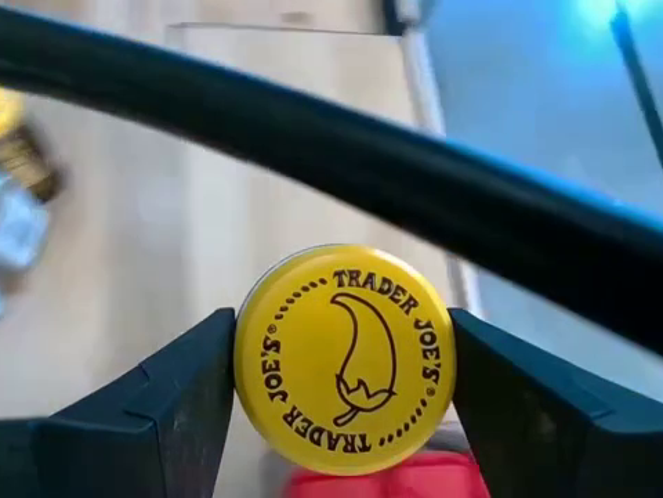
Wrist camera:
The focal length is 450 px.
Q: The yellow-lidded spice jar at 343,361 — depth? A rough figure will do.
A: 9 centimeters from the camera.
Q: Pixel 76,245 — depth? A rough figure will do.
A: 32 centimeters from the camera.
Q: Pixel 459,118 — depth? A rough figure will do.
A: 130 centimeters from the camera.
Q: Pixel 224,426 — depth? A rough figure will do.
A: 9 centimeters from the camera.
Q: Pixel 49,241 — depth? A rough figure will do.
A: 32 centimeters from the camera.
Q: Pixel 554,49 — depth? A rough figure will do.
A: 148 centimeters from the camera.
